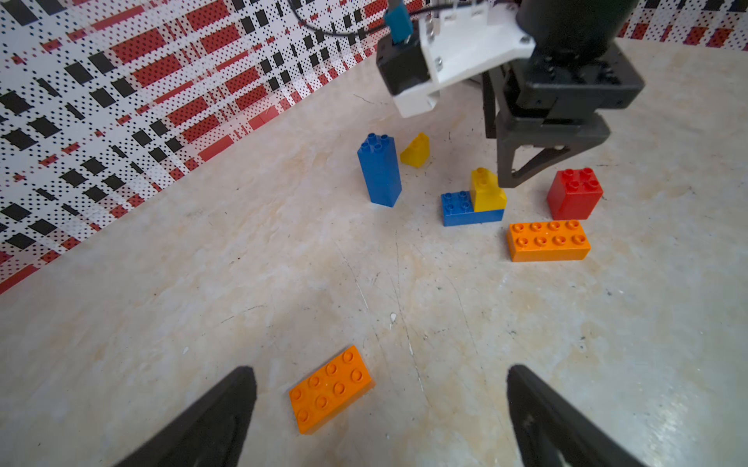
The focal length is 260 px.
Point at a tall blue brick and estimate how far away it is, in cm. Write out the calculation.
Position in the image: (378, 153)
Opposite edges: (374, 134), (384, 205)
Size in the image = sqrt((384 - 374)^2 + (205 - 134)^2) = 72 px
Real size ≈ 8.1 cm
Distance = focal length * real size / size in the image = 260 * 8.1 / 72 = 29.2 cm
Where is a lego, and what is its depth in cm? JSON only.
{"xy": [341, 381], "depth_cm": 21.1}
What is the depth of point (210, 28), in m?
0.44
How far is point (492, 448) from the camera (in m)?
0.18
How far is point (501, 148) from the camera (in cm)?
19.3
